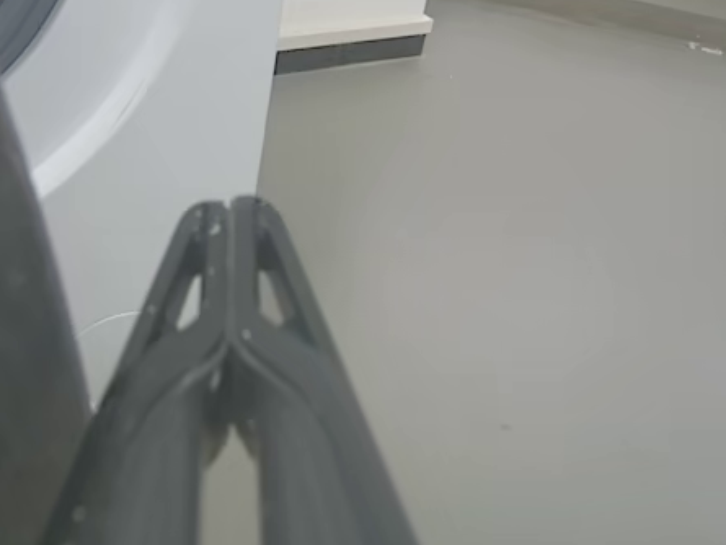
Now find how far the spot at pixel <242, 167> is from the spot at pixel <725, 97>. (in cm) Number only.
116.3
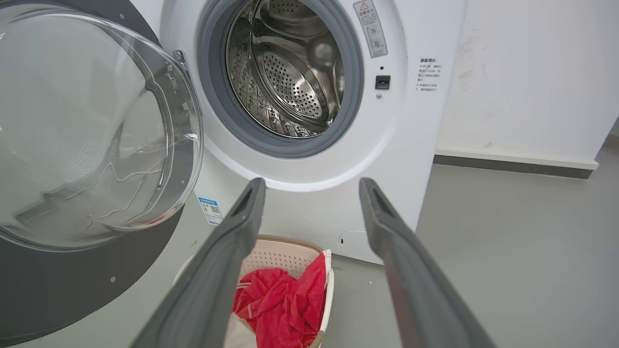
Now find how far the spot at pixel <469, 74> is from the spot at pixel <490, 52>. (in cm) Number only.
8.4
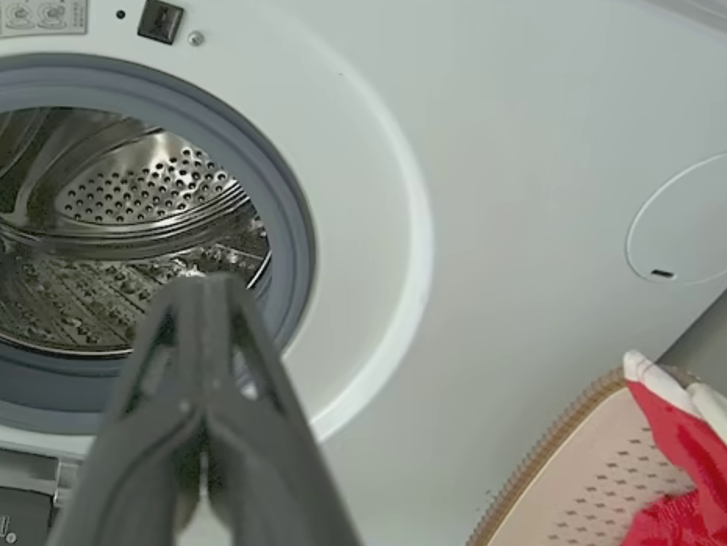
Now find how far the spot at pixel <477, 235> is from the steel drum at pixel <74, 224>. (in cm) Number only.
56.5
